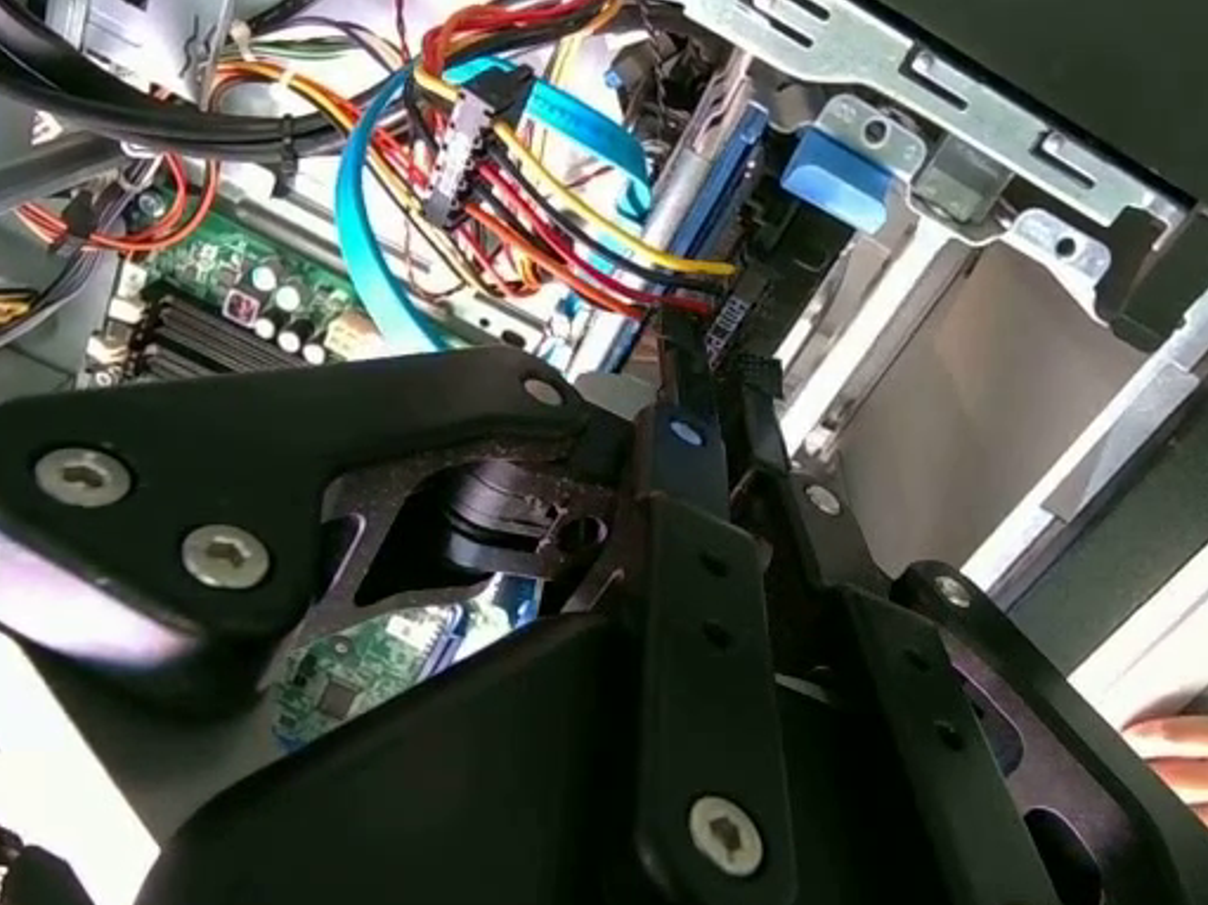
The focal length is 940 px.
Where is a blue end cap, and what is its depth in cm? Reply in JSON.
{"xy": [826, 176], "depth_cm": 14.4}
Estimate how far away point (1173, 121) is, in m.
0.126
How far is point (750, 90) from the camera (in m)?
0.157
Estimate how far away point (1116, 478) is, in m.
0.156
